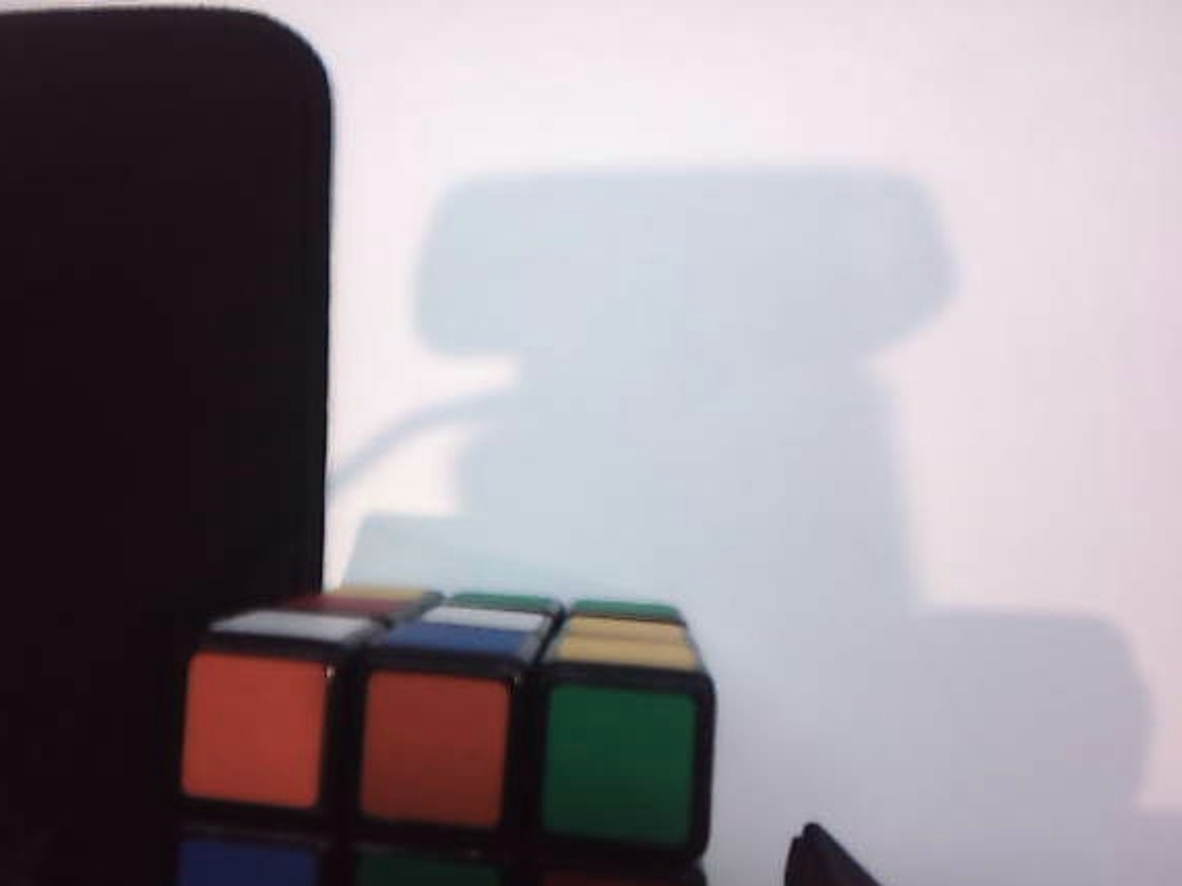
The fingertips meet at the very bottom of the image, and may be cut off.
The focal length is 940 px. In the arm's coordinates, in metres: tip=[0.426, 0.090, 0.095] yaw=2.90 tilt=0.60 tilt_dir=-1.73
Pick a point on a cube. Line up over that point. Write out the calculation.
Cube: pixel (269, 670)
Where the gripper would land: (446, 854)
Offset right in the picture ≈ -0.019 m
Offset up in the picture ≈ 0.019 m
Picture right, in the arm's axes = (cos(yaw), sin(yaw)) = (cos(2.90), sin(2.90)) = (-0.971, 0.239)
Picture up, in the arm's axes = (-sin(yaw), cos(yaw)) = (-0.239, -0.971)
Move = offset right × picture right + offset up × picture up = -0.019 × (-0.971, 0.239) + 0.019 × (-0.239, -0.971) = (0.014, -0.023) m
Target = tip + move = (0.426, 0.090) + (0.014, -0.023) = (0.440, 0.067) m
Length of the move = √(0.014² + (-0.023)²) = 0.027 m
Lined up to begin with (within 0.02 m)? 0.027 ≥ 0.02, so no
